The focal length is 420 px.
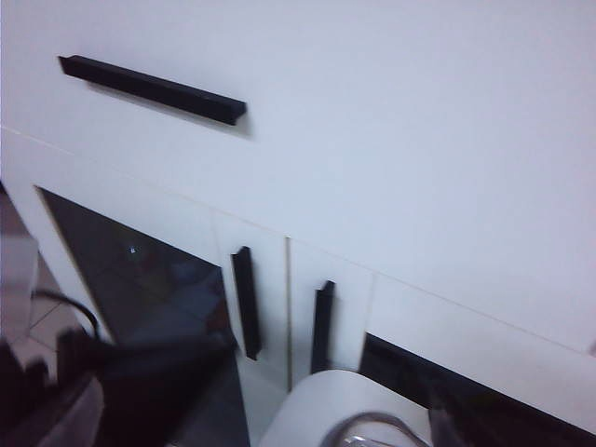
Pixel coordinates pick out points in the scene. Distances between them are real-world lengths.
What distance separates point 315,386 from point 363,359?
4.6 cm

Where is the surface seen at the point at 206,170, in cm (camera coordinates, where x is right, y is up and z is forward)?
(-7.0, 3.7, 30.7)

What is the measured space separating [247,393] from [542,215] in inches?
16.56

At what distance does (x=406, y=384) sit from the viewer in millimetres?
345

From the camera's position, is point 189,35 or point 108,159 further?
point 108,159

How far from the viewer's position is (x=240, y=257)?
335 mm

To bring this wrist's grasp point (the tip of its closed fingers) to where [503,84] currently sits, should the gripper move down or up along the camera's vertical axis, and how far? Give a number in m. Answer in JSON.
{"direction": "up", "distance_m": 0.095}

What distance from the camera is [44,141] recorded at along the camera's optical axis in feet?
1.303

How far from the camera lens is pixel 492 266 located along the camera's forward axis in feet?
0.772

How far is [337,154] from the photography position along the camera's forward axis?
0.241m

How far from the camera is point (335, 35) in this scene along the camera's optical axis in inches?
7.92

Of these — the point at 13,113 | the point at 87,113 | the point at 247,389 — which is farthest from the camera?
the point at 247,389

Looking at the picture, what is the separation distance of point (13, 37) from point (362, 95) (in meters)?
0.287

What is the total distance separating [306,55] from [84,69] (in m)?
0.166

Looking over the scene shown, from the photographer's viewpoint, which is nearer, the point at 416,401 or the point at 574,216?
the point at 574,216

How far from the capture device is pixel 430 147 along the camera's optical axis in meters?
0.211

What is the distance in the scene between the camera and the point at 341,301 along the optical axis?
1.053ft

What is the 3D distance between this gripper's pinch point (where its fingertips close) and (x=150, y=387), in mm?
145

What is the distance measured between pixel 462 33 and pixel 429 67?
0.019 meters

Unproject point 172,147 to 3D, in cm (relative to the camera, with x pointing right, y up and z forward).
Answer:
(-9.5, 5.4, 31.0)

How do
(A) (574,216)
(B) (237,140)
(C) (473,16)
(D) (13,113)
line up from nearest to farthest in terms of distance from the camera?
(C) (473,16), (A) (574,216), (B) (237,140), (D) (13,113)

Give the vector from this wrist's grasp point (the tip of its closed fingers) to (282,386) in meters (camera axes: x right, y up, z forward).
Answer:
(-0.013, -0.139, 0.360)

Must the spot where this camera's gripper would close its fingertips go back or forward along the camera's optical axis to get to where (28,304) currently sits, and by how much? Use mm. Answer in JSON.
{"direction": "forward", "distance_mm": 72}

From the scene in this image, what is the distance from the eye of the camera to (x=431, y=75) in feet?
0.624

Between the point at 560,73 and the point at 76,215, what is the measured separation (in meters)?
0.465

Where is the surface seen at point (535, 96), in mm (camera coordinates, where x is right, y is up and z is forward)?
(95, 52, 175)
